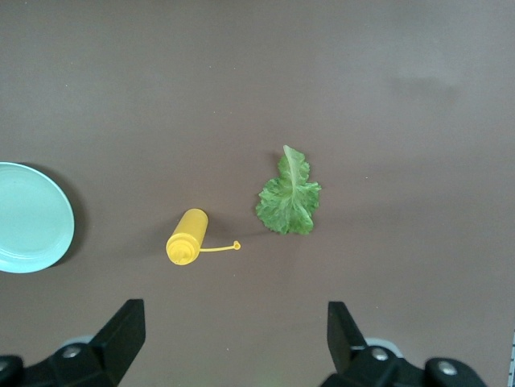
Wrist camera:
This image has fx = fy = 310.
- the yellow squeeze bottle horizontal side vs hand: left
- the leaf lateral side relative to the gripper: right
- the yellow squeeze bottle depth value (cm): 43.0
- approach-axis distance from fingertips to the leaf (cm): 40.8
